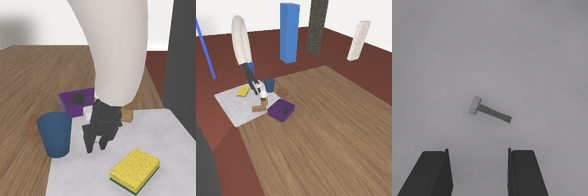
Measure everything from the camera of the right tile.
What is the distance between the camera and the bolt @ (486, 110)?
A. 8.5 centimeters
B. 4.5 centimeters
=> A
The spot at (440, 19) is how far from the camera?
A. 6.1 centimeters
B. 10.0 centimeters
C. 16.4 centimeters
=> B
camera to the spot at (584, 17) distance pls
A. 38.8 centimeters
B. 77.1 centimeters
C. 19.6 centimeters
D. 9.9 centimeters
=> D
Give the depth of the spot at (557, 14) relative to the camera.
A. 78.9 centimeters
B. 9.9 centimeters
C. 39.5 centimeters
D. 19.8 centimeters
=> B
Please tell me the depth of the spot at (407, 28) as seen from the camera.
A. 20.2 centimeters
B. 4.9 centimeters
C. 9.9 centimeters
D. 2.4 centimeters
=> C
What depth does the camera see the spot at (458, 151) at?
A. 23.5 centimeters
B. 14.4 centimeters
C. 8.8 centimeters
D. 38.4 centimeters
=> C
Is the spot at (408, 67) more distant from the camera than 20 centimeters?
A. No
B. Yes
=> A
